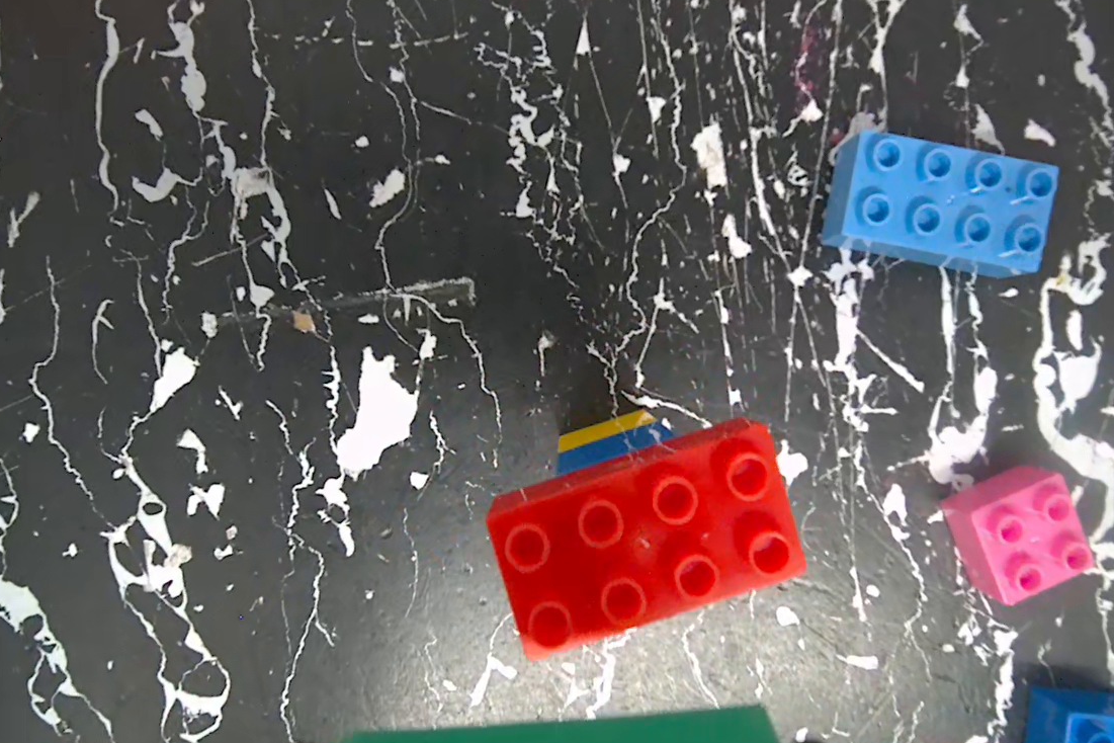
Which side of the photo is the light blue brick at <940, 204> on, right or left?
right
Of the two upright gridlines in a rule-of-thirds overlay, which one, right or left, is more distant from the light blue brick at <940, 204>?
left
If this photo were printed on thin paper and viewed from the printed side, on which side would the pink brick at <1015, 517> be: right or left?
right
